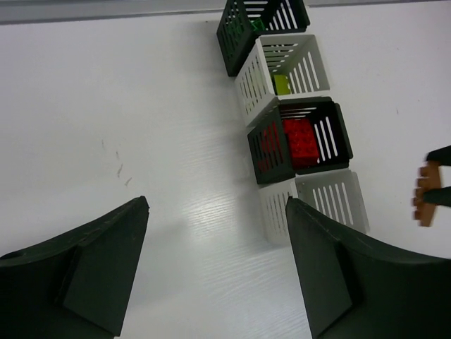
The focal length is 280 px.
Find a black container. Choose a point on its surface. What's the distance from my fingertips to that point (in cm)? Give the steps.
Where the fingertips would meet: at (215, 204), depth ≈ 14.9 cm
Black container: at (323, 113), depth ≈ 34.6 cm
Ahead = object depth − fingertip depth = 34.6 − 14.9 = 19.7 cm
Right of the fingertips ≈ 12.6 cm
Down from the fingertips ≈ -8.9 cm
Total distance = √(ahead² + right² + down²) = √(19.7² + 12.6² + (-8.9)²) = 25.0 cm
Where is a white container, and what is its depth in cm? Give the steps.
Location: (292, 56)
Opposite edges: (236, 87), (322, 61)
Apparent span = √((322 − 236)² + (87 − 61)²) = 90 px
Physical span ≈ 12.2 cm
Depth = focal length × physical span ÷ apparent span = 280 × 12.2 ÷ 90 = 38.0 cm
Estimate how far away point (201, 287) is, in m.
0.345
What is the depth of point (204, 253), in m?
0.354
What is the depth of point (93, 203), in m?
0.333
